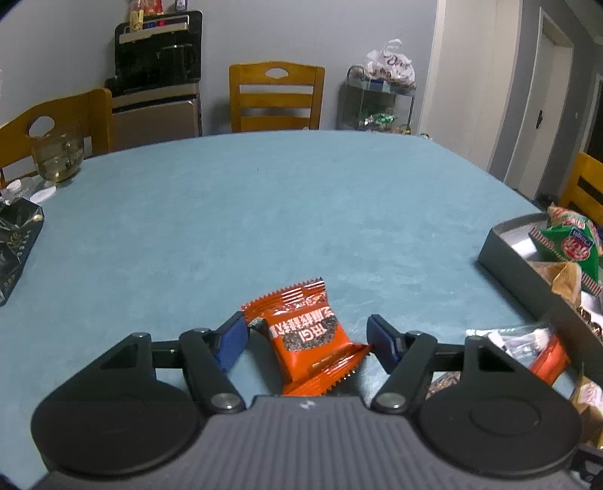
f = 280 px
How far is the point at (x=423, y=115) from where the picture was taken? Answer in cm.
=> Around 154.2 cm.
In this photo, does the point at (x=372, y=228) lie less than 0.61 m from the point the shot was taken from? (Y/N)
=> Y
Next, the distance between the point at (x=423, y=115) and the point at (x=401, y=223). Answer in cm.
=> It comes to 164.4 cm.
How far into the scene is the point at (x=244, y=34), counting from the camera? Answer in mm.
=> Its depth is about 991 mm.
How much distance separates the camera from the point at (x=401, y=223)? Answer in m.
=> The point at (x=401, y=223) sits about 0.288 m away.
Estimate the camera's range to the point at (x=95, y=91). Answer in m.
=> Somewhere near 0.366 m.
